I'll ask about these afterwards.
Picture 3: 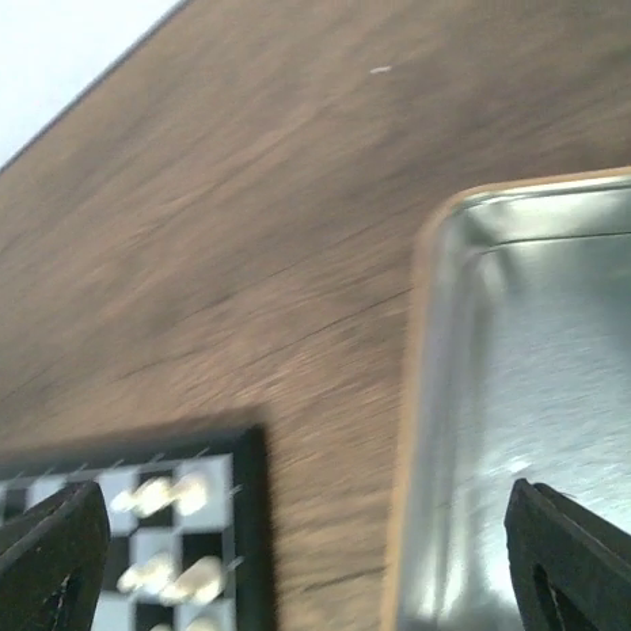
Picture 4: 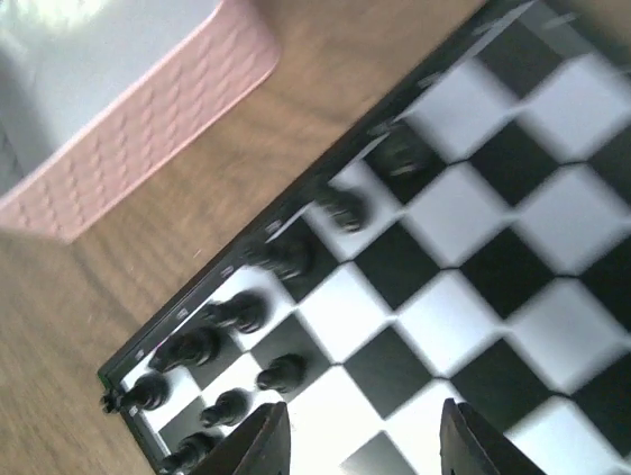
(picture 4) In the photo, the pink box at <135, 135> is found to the left of the gripper.
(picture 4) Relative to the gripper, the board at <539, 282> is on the right.
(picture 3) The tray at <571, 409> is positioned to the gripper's right.
